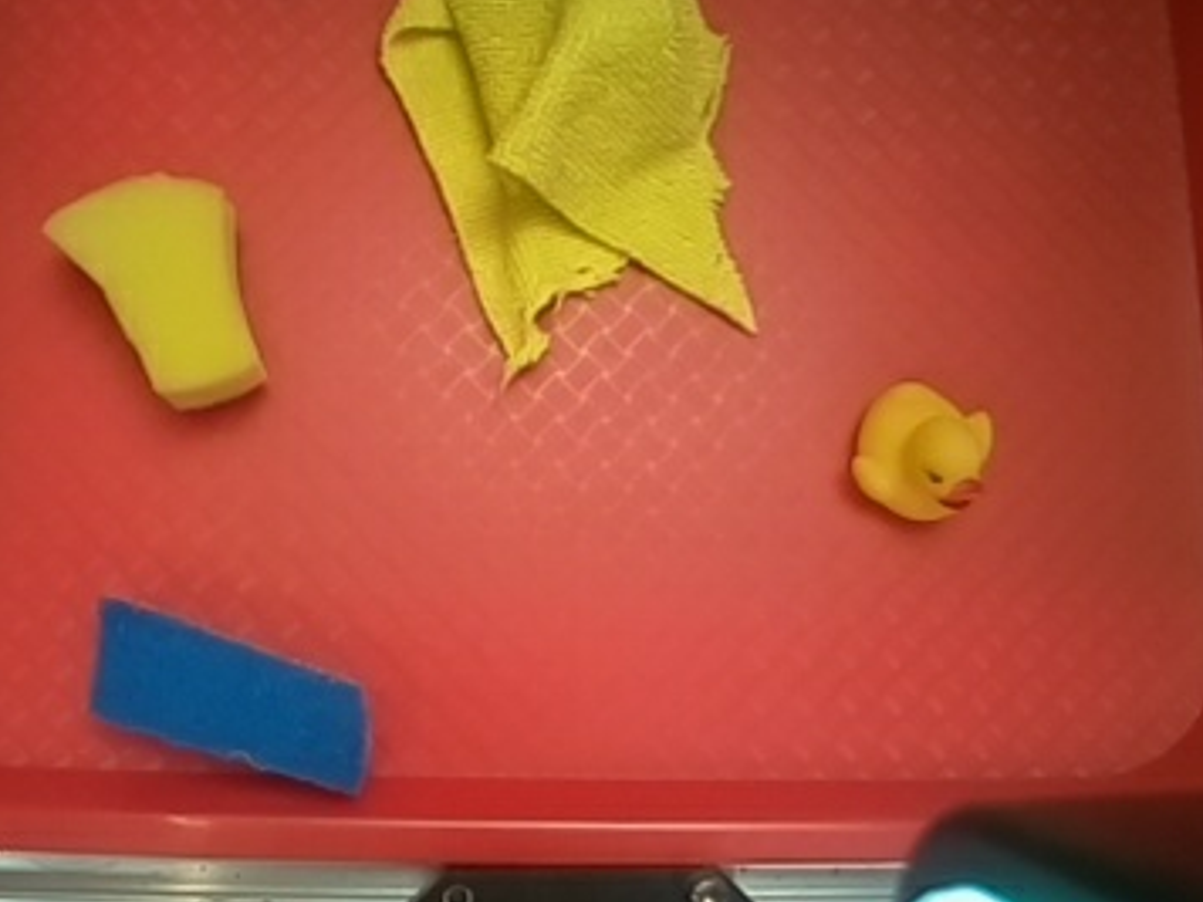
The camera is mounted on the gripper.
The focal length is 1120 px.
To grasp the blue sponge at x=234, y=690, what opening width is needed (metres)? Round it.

Close to 0.03 metres.

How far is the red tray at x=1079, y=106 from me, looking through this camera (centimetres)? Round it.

It's 30 centimetres away.

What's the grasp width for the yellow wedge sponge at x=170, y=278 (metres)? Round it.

Around 0.03 metres across.

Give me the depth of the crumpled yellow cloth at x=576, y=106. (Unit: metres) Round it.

0.25 metres, roughly.

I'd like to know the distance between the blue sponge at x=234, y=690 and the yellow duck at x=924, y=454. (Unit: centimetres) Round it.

It comes to 17 centimetres.

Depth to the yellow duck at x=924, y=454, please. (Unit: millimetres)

About 263 millimetres.

